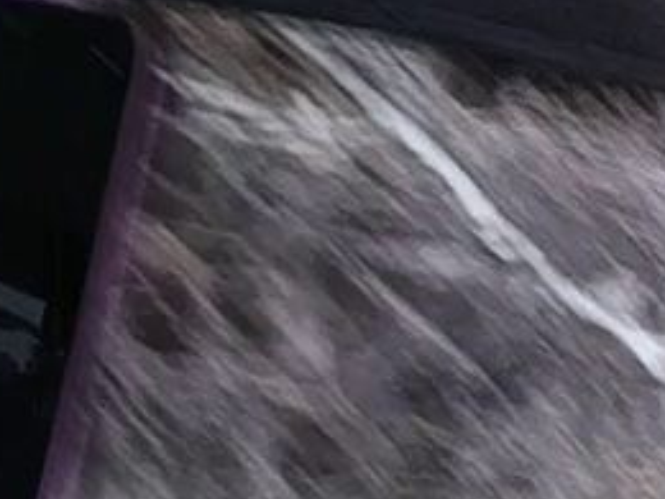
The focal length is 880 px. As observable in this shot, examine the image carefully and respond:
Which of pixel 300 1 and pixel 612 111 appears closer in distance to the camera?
pixel 300 1

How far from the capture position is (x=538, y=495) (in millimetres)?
189

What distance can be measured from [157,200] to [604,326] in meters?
0.104

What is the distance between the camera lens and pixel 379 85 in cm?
18.4

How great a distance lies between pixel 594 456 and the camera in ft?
0.634

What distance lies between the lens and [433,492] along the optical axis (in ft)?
0.598

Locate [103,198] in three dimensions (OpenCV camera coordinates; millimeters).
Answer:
(-44, -10, 163)

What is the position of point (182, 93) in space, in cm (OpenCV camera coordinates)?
(-3.0, -3.1, 17.2)

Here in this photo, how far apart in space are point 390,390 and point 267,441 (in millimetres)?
27

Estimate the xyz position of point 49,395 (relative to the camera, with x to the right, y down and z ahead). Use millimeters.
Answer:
(-53, 28, 159)

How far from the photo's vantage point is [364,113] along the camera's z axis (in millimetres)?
182

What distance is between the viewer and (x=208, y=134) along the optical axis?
0.568 feet

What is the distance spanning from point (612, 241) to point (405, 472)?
0.229ft

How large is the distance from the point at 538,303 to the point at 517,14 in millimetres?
62

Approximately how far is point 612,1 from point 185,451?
130 mm

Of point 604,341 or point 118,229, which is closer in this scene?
point 118,229

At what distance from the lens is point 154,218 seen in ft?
0.556

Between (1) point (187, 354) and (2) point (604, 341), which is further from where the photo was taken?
(2) point (604, 341)

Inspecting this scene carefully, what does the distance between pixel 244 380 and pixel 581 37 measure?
10.0cm

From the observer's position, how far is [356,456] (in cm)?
17.8

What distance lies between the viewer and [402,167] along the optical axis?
7.25 inches
